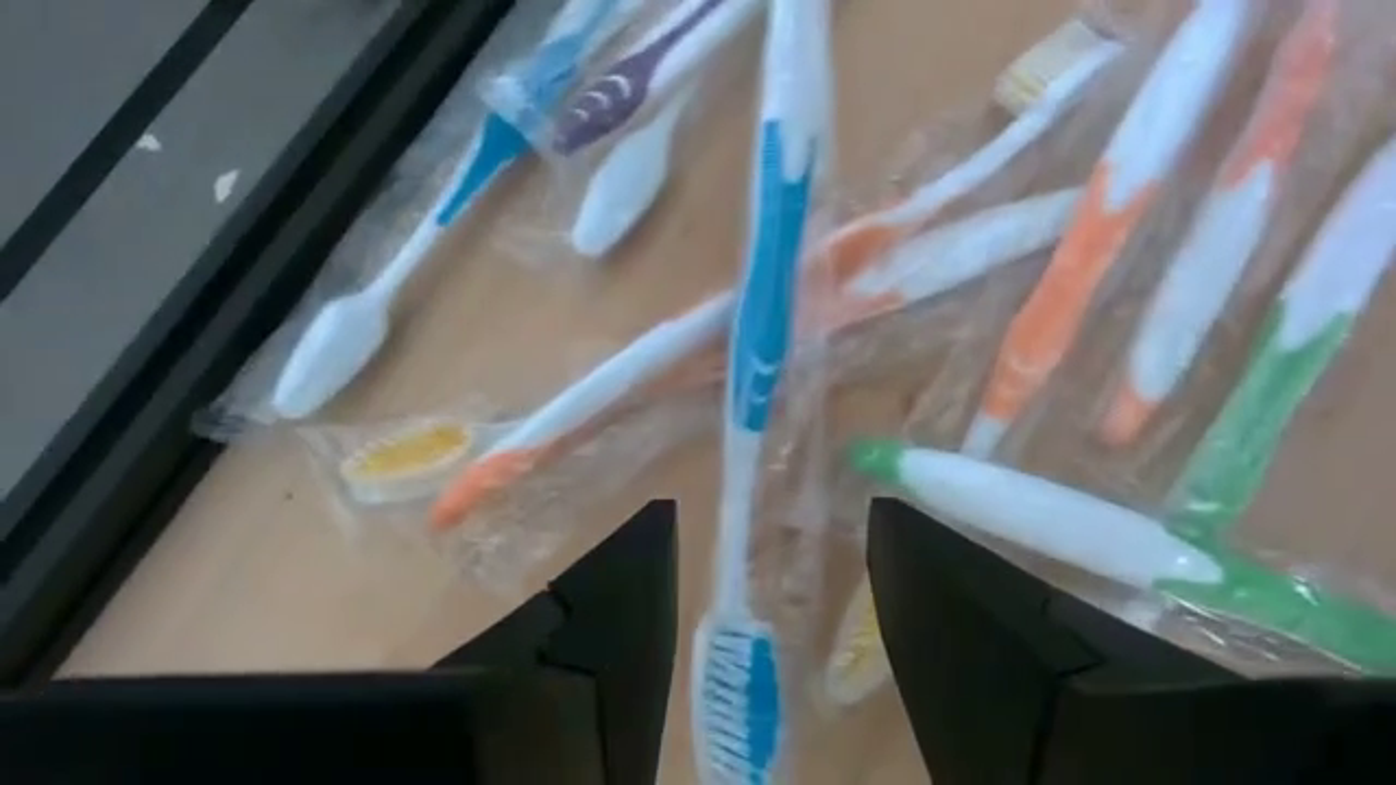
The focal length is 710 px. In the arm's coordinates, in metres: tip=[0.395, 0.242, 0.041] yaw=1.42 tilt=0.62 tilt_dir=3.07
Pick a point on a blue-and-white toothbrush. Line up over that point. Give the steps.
Blue-and-white toothbrush: pixel (762, 328)
Spot straight below the gripper: (764, 541)
Offset right in the image ≈ 0.001 m
Offset up in the image ≈ 0.036 m
Image right, in the arm's axes = (cos(yaw), sin(yaw)) = (cos(1.42), sin(1.42)) = (0.150, 0.989)
Image up, in the arm's axes = (-sin(yaw), cos(yaw)) = (-0.989, 0.150)
Move = offset right · image right + offset up · image up = 0.001 · (0.150, 0.989) + 0.036 · (-0.989, 0.150) = (-0.035, 0.006) m
Goal = tip + move = (0.395, 0.242) + (-0.035, 0.006) = (0.360, 0.248) m
Distance to move = √((-0.035)² + 0.006²) = 0.036 m
Already lined up (within 0.02 m)? 0.036 ≥ 0.02, so no
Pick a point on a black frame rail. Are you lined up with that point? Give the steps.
Black frame rail: pixel (197, 328)
Spot straight below the gripper: (764, 541)
Offset right in the image ≈ -0.119 m
Offset up in the image ≈ 0.043 m
Image right, in the arm's axes = (cos(yaw), sin(yaw)) = (cos(1.42), sin(1.42)) = (0.150, 0.989)
Image up, in the arm's axes = (-sin(yaw), cos(yaw)) = (-0.989, 0.150)
Move = offset right · image right + offset up · image up = -0.119 · (0.150, 0.989) + 0.043 · (-0.989, 0.150) = (-0.060, -0.111) m
Goal = tip + move = (0.395, 0.242) + (-0.060, -0.111) = (0.335, 0.131) m
Distance to move = √((-0.060)² + (-0.111)²) = 0.126 m
Lined up (within 0.02 m)? 0.126 ≥ 0.02, so no
